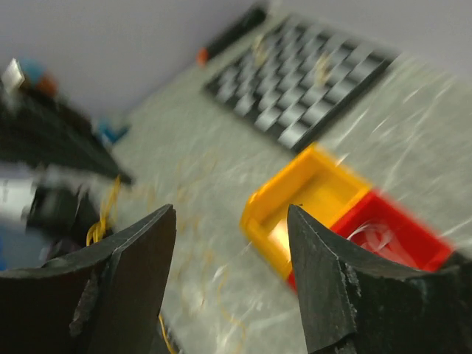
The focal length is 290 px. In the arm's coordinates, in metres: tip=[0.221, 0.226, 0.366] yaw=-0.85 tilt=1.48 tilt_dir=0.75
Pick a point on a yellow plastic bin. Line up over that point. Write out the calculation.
Yellow plastic bin: pixel (315, 184)
Spot straight below the gripper: (301, 319)
Error right in the picture ≈ 0.050 m
Error up in the picture ≈ 0.217 m
Picture right, in the arm's axes = (cos(yaw), sin(yaw)) = (cos(-0.85), sin(-0.85)) = (0.660, -0.751)
Picture up, in the arm's axes = (-sin(yaw), cos(yaw)) = (0.751, 0.660)
Move = error right · picture right + error up · picture up = 0.050 · (0.660, -0.751) + 0.217 · (0.751, 0.660) = (0.196, 0.106) m
Target = tip + move = (0.221, 0.226) + (0.196, 0.106) = (0.417, 0.332) m
Length of the move = √(0.196² + 0.106²) = 0.223 m
Lined up already (within 0.02 m)? 0.223 ≥ 0.02, so no
